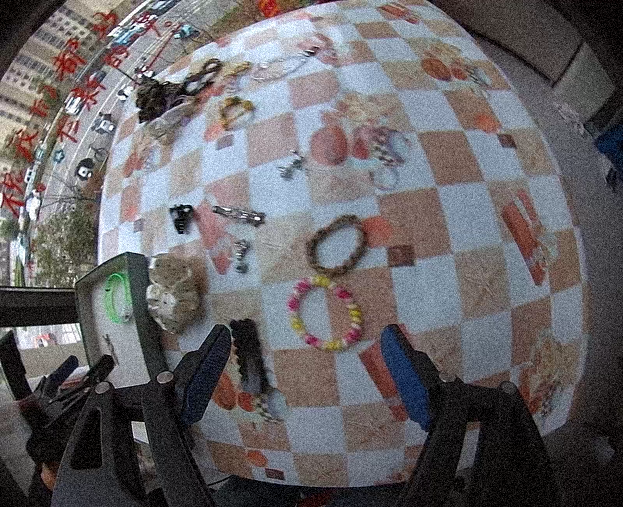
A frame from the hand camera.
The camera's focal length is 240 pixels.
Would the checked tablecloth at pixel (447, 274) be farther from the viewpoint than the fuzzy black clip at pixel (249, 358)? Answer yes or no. No
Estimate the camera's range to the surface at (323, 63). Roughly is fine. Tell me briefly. It's about 10 in away.
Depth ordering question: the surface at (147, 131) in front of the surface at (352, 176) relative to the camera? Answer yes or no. No
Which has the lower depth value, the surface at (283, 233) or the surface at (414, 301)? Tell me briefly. The surface at (414, 301) is in front.
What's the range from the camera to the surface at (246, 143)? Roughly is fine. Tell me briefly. Around 10 in.
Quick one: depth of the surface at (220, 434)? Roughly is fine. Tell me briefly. Roughly 10 in from the viewpoint.
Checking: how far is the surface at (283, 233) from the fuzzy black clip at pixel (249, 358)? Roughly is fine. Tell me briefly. Just about 5 in.
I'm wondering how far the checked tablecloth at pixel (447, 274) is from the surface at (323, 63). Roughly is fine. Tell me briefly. Straight line: 12 in.
